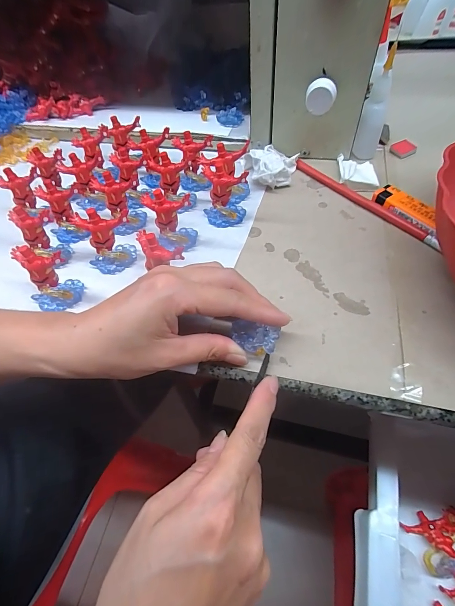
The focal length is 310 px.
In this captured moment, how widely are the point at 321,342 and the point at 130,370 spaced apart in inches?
4.82

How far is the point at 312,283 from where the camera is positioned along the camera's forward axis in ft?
0.779

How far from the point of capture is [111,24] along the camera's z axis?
42.3 cm

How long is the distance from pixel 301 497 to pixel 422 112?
80.5 cm

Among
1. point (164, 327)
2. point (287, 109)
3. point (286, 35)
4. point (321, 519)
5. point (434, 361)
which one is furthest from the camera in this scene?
point (321, 519)

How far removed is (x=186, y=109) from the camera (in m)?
0.384

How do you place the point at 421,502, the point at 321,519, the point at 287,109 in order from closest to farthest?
the point at 287,109 → the point at 421,502 → the point at 321,519

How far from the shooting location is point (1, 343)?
0.578 ft

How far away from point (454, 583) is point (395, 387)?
0.891ft

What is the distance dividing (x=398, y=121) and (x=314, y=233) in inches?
8.33

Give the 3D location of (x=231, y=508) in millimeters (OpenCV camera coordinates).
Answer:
(2, 90, 135)

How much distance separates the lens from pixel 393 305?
217mm

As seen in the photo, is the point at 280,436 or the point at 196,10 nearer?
the point at 196,10

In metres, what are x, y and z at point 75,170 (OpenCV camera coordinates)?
(-0.142, -0.124, 0.290)

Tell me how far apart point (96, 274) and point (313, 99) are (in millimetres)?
243

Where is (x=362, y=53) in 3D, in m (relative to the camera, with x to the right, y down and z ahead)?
(0.110, -0.204, 0.253)

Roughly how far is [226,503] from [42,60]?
0.544 m

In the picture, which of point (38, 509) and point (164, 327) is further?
point (38, 509)

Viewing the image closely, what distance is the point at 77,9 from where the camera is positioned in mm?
413

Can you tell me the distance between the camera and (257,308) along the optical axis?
183 millimetres

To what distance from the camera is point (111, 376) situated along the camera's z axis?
178 millimetres

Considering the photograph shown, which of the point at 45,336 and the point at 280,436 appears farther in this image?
the point at 280,436

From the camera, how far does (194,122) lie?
37.5 cm
